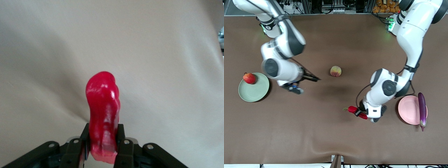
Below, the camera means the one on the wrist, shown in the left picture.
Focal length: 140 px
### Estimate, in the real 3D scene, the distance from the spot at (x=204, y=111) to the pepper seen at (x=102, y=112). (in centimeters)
about 33.1 cm

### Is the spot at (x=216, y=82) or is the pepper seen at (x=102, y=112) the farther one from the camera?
the spot at (x=216, y=82)

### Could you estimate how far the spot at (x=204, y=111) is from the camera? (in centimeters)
about 34.0 cm

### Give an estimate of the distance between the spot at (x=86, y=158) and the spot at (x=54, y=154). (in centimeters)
about 3.6 cm

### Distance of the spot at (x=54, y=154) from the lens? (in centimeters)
about 10.6 cm

